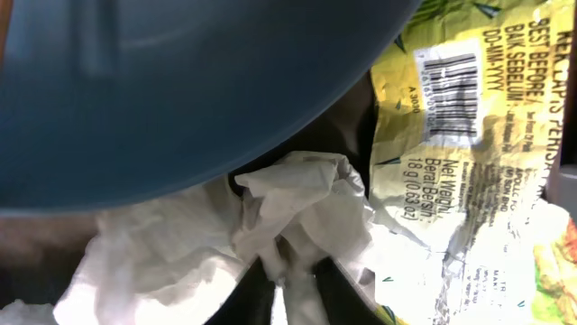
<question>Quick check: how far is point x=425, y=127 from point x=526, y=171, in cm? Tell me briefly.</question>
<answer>Point x=425, y=127 and point x=526, y=171 are 3.0cm apart.</answer>
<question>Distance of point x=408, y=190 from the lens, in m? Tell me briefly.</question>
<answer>The distance from the camera to point x=408, y=190 is 0.097m.</answer>
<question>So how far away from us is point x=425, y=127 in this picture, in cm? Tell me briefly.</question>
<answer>The distance between the lens and point x=425, y=127 is 9.6cm.</answer>
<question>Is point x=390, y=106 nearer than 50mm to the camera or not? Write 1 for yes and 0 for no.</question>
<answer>0</answer>
